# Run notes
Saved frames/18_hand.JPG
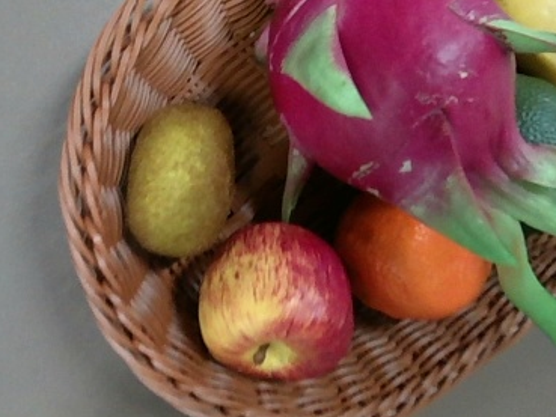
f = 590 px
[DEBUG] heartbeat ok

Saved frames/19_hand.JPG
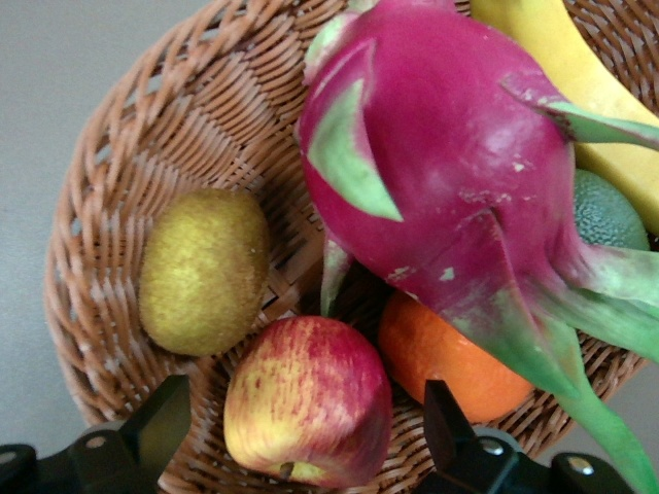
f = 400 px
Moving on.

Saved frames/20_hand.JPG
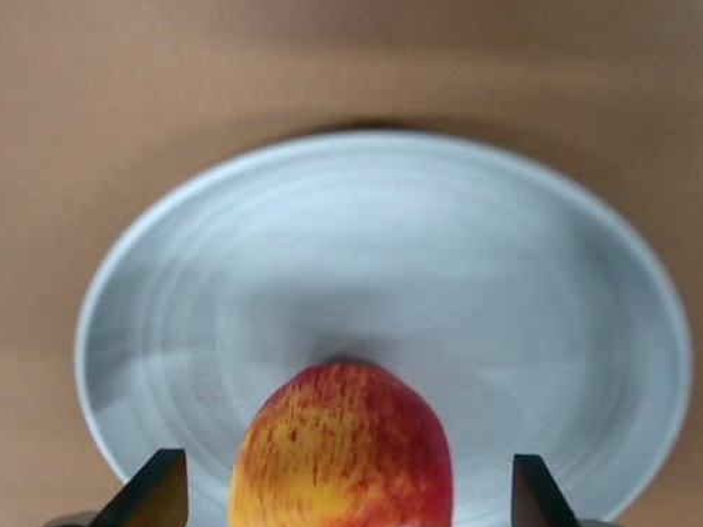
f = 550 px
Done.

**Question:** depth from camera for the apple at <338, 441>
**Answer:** It's 6.2 inches away.

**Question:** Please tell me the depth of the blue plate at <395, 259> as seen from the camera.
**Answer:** It's roughly 7.0 inches from the lens.

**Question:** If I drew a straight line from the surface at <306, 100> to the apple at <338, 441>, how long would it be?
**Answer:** They're about 3.9 inches apart.

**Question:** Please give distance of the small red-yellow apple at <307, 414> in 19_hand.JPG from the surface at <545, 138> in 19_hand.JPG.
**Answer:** That's roughly 4.8 inches.

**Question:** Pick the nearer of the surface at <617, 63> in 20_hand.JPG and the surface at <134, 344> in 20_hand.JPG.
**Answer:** The surface at <617, 63> in 20_hand.JPG is in front.

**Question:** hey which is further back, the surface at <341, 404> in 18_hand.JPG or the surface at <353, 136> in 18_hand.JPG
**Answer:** Looks like the surface at <341, 404> in 18_hand.JPG.

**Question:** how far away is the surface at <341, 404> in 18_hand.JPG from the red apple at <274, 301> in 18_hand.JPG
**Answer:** approx 3.3 inches

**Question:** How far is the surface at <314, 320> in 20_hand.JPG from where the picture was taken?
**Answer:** Approximately 7.6 inches.

